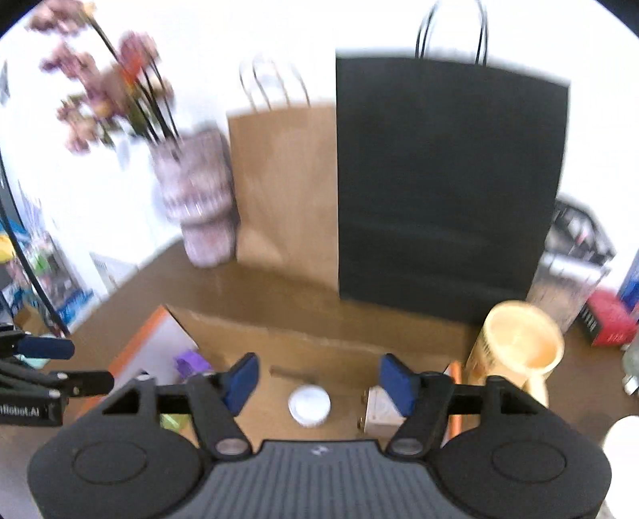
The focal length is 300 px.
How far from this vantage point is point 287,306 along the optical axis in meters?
0.428

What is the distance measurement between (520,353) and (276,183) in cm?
39.4

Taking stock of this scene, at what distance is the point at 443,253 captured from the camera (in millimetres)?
333

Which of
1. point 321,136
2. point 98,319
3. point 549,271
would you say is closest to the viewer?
point 549,271

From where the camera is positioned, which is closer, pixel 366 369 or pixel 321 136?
pixel 366 369

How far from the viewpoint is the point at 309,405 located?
10.63 inches

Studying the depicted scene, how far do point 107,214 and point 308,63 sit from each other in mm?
830

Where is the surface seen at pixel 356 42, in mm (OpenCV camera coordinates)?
(49, -302, 330)

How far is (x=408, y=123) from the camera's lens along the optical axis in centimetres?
27.8

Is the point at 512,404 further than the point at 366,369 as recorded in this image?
No

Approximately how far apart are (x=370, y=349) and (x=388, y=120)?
9.16 inches

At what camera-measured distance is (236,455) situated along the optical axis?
0.162 feet

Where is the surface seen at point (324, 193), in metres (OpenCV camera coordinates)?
(0.006, -0.089, 0.398)

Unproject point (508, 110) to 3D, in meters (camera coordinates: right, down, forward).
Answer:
(0.182, -0.151, 0.222)

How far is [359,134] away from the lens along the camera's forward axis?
0.308m

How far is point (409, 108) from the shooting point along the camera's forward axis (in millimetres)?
270

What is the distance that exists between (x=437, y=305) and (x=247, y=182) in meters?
0.344

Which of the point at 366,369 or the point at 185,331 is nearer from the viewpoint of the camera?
the point at 366,369

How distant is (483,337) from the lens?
0.259 metres

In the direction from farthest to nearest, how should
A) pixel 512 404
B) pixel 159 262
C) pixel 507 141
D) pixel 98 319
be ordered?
pixel 159 262 → pixel 98 319 → pixel 507 141 → pixel 512 404

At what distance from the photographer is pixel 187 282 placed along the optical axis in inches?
19.59

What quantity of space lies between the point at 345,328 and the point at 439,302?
5.11 inches

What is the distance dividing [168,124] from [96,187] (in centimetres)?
58.9
